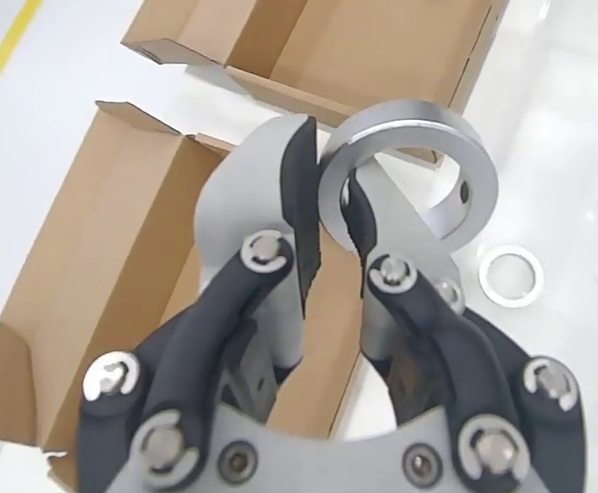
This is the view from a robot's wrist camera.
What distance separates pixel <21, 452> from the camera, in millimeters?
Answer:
523 mm.
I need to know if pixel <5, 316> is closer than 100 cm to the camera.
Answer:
Yes.
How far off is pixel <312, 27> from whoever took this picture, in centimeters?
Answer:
43.9 cm.
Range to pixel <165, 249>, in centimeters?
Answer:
44.4 cm.
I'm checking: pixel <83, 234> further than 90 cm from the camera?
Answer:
No.
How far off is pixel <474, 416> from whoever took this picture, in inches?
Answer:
2.7 in.
